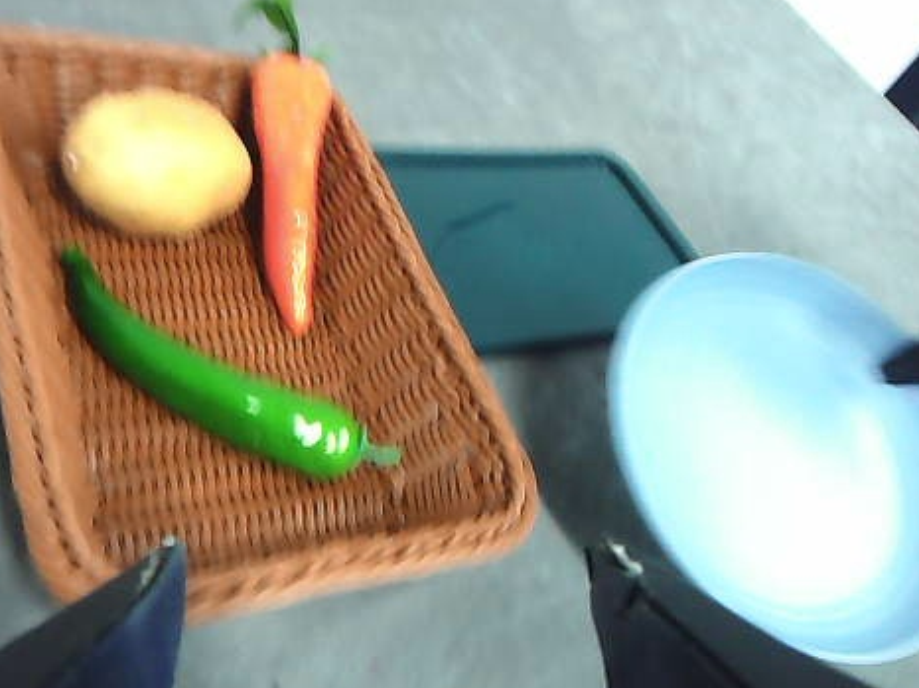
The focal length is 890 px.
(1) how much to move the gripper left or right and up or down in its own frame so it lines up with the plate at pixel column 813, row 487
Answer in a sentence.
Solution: Aligning the claw with the plate at pixel column 813, row 487 in the gripper's frame takes 0.204 m right and 0.126 m down.
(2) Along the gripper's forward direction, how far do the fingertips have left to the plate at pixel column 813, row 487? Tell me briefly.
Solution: Close to 0.277 m.
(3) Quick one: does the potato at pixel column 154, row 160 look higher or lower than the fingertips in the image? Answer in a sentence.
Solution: The potato at pixel column 154, row 160 is higher in the image.
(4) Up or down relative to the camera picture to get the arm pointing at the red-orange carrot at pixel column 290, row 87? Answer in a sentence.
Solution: Shift up, then it points at the red-orange carrot at pixel column 290, row 87.
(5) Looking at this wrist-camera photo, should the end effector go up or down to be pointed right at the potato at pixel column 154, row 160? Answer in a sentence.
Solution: Shift up.
